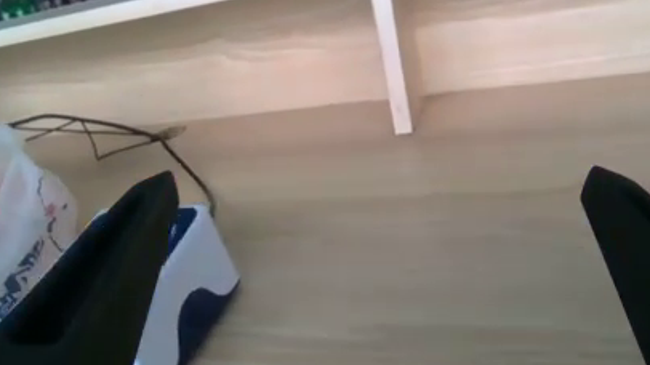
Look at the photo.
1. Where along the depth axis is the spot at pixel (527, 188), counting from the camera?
38.8 cm
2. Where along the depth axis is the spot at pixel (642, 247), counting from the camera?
9.4 cm
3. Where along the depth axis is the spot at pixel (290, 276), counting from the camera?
36.8 cm
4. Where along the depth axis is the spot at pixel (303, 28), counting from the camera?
60.1 cm
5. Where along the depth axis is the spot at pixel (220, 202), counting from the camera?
49.4 cm
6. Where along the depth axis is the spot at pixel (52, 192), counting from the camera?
45.4 cm
